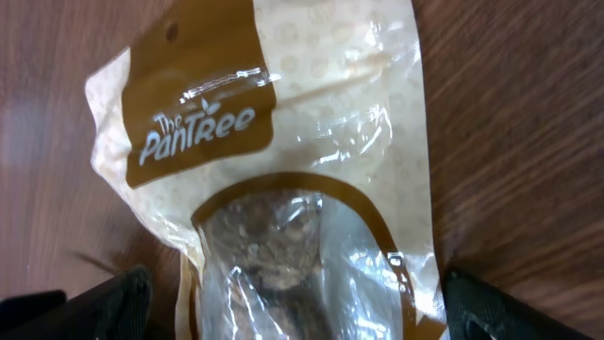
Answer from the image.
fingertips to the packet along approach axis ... 0.024 meters
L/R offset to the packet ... 0.013 meters left
